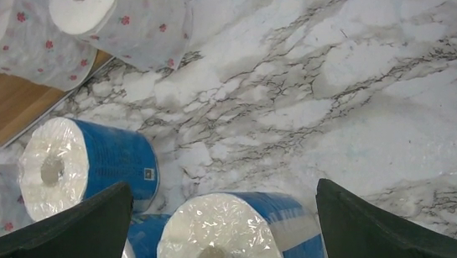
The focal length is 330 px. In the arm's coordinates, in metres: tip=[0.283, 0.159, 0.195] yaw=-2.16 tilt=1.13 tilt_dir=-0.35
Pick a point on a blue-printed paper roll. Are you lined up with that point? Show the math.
Blue-printed paper roll: at (72, 160)
Going straight down, the gripper lands at: (319, 199)
Offset right in the image ≈ -0.208 m
Offset up in the image ≈ 0.041 m
Image right, in the arm's axes = (cos(yaw), sin(yaw)) = (cos(-2.16), sin(-2.16)) = (-0.556, -0.831)
Image up, in the arm's axes = (-sin(yaw), cos(yaw)) = (0.831, -0.556)
Move = offset right × image right + offset up × image up = -0.208 × (-0.556, -0.831) + 0.041 × (0.831, -0.556) = (0.150, 0.150) m
Target = tip + move = (0.283, 0.159) + (0.150, 0.150) = (0.433, 0.309) m
Length of the move = √(0.150² + 0.150²) = 0.212 m
Lined up (within 0.02 m)? 0.212 ≥ 0.02, so no
